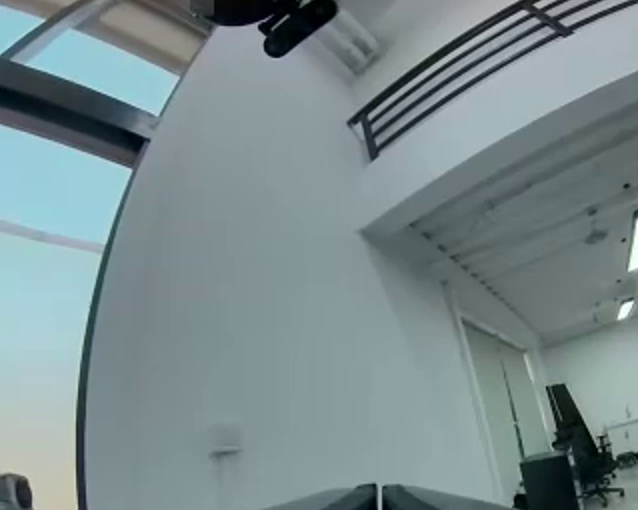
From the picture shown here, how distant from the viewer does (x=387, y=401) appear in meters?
1.289

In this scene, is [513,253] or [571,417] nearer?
[513,253]

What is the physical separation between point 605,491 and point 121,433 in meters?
4.993

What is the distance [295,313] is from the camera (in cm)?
121.4

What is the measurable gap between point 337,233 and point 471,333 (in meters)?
2.292

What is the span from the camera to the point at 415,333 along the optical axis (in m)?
1.780

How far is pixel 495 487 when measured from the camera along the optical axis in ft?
4.985

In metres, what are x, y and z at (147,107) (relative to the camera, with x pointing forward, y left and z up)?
(1.418, 0.832, 0.736)

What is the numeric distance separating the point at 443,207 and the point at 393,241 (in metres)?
0.455

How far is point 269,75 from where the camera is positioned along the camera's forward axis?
2.126 meters

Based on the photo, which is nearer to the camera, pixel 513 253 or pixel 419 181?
pixel 419 181

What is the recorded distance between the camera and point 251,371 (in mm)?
952

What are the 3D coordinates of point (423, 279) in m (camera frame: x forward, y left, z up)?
(2.258, -0.802, -0.168)

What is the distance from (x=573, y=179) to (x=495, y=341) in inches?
103.87

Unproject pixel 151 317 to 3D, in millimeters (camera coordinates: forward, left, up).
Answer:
(852, 499, -160)

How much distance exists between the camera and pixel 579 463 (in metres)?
2.408

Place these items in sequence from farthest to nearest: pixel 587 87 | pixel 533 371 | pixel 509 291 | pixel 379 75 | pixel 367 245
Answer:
pixel 533 371 → pixel 509 291 → pixel 379 75 → pixel 367 245 → pixel 587 87

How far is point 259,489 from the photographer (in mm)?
731

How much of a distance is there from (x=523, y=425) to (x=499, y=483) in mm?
2202

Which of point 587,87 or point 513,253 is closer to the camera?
point 587,87

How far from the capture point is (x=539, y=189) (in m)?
1.890

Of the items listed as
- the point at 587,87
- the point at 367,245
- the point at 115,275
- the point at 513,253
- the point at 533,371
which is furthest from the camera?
the point at 533,371

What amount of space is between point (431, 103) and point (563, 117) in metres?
1.103
